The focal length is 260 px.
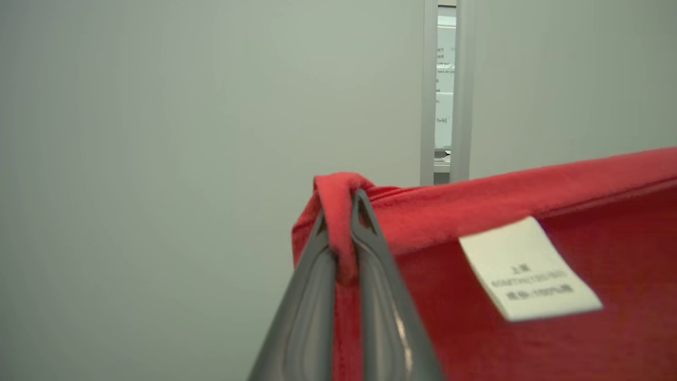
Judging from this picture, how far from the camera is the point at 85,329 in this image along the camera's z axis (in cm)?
55.3

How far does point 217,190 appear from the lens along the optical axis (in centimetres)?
52.4

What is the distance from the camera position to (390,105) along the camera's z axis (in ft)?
1.690

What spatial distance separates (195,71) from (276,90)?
0.161m

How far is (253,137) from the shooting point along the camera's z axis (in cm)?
51.3

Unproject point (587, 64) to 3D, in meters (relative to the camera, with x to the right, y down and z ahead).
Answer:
(0.503, -0.236, 0.495)

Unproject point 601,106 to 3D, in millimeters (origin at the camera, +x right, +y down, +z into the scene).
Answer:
(545, -154, 508)

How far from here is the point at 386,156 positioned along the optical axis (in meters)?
0.527

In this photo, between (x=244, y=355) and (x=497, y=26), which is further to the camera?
(x=244, y=355)

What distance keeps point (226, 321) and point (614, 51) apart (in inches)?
39.16

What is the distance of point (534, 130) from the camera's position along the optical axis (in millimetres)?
517

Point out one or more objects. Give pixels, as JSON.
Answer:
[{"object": "white care label", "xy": [529, 270]}, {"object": "garment", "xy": [529, 211]}]

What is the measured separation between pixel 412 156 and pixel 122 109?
58.9 centimetres

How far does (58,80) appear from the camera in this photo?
1.570ft

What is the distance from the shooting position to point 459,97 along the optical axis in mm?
507

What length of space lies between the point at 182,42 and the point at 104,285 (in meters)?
0.549
